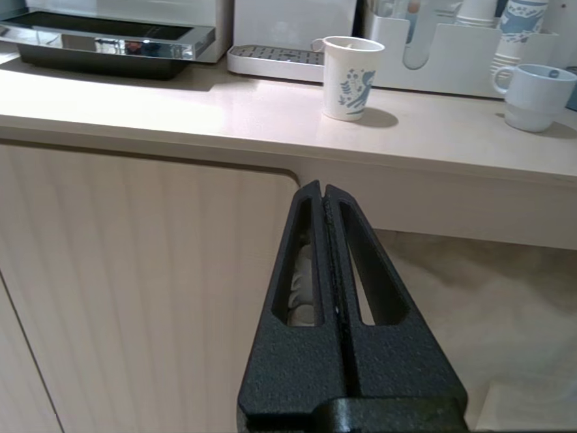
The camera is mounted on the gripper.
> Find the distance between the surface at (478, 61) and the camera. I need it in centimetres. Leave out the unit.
65.0
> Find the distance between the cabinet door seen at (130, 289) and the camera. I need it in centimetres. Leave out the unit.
60.0
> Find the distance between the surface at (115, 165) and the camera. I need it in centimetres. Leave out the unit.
48.8
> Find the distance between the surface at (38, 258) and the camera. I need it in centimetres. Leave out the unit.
57.4
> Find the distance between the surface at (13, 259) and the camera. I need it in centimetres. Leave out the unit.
57.9
